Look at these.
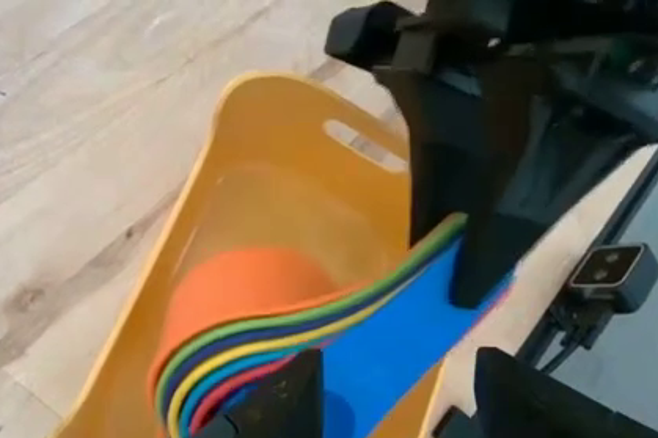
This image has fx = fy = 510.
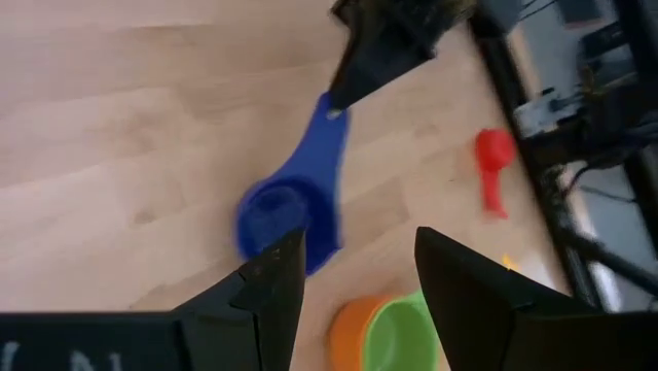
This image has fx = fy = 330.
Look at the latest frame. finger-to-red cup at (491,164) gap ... 16.5in
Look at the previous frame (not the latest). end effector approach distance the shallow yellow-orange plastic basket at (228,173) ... 7.6in
